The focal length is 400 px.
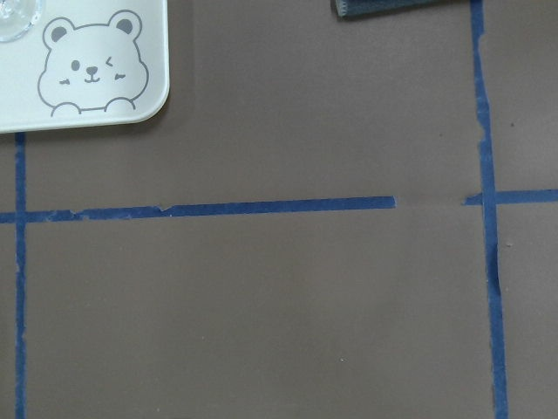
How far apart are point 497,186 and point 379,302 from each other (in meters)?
0.130

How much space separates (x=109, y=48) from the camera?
35.7 cm

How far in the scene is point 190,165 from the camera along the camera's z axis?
345 millimetres

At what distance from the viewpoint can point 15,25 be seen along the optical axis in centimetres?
36.6

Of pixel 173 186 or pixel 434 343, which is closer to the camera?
pixel 434 343

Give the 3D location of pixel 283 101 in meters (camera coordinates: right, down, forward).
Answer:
(0.003, -0.090, 0.339)

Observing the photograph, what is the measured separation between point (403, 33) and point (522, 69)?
9.8 centimetres

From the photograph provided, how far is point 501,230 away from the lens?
31.5 cm

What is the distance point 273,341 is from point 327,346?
0.044 metres

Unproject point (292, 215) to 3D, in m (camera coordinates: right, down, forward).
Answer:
(0.010, 0.006, 0.333)

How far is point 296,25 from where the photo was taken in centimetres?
34.2

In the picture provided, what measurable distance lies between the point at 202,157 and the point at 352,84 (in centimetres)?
14.0

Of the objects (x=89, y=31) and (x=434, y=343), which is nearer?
(x=434, y=343)

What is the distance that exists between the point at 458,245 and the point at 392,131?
0.105m

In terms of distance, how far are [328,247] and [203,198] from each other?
112 millimetres

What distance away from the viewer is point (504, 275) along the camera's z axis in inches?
12.32

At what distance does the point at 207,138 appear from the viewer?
34.4 centimetres

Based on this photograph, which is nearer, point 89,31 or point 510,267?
point 510,267

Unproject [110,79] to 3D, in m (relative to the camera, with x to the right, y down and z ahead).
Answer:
(-0.149, -0.113, 0.355)

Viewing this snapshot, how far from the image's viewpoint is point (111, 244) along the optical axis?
34.8cm

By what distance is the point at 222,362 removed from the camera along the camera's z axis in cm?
33.2
